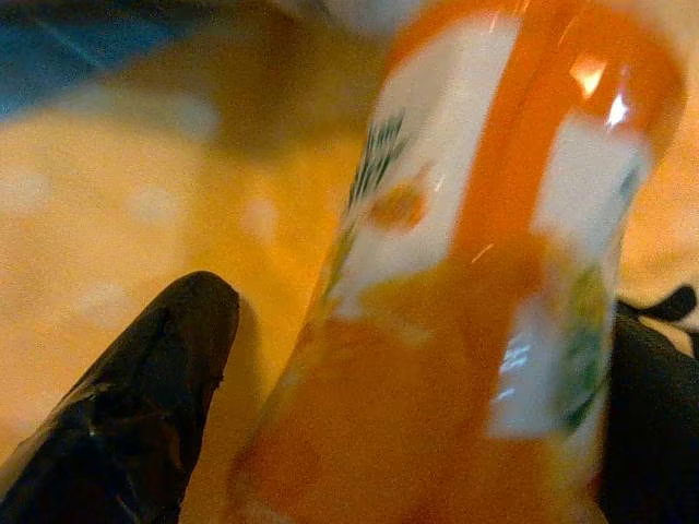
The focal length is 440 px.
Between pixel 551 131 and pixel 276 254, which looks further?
pixel 276 254

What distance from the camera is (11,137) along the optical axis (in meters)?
0.105

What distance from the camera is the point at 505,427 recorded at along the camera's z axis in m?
0.064

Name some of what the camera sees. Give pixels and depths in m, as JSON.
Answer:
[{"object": "orange label", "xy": [470, 218], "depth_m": 0.070}]

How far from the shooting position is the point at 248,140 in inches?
4.65

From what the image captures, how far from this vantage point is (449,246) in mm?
69

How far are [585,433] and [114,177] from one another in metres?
0.113

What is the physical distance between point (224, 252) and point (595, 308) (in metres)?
0.081

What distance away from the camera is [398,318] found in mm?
68

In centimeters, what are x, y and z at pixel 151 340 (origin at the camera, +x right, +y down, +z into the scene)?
(-3.1, 1.3, 7.0)

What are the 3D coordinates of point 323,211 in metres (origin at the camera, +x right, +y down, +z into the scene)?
(-0.007, -0.012, 0.116)

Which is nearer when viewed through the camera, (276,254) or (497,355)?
(497,355)

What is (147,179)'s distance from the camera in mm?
110

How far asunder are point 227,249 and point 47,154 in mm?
49

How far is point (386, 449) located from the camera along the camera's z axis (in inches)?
2.54

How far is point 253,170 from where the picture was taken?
0.384 feet

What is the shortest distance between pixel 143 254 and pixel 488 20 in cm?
8.8
